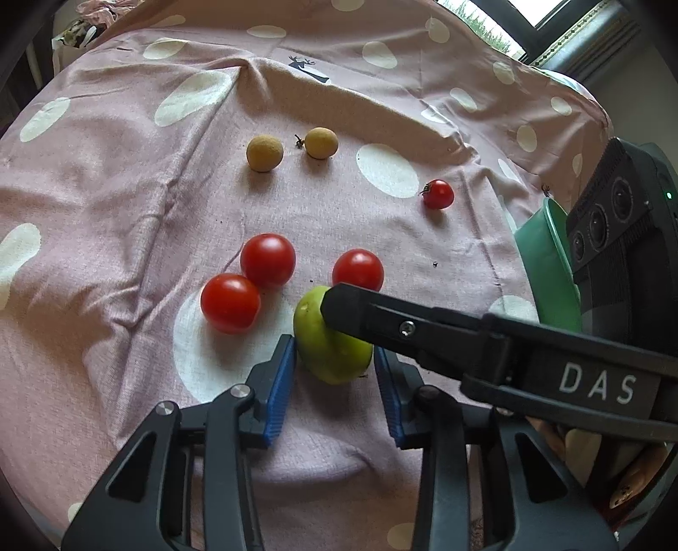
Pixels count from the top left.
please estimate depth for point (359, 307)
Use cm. roughly 8.9 centimetres
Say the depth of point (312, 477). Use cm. roughly 7.4 centimetres
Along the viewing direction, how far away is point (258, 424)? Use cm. roughly 6.7 centimetres
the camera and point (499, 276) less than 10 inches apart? yes
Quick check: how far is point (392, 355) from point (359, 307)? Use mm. roughly 27 millimetres
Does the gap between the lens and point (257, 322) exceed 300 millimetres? no
